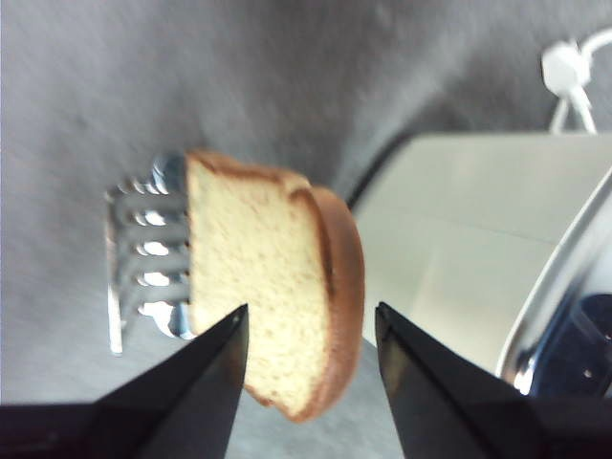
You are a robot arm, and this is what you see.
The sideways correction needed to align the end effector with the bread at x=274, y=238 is 1.5 cm to the left.
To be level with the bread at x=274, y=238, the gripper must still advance 4.6 cm.
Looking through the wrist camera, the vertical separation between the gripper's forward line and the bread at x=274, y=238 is 0.8 cm up.
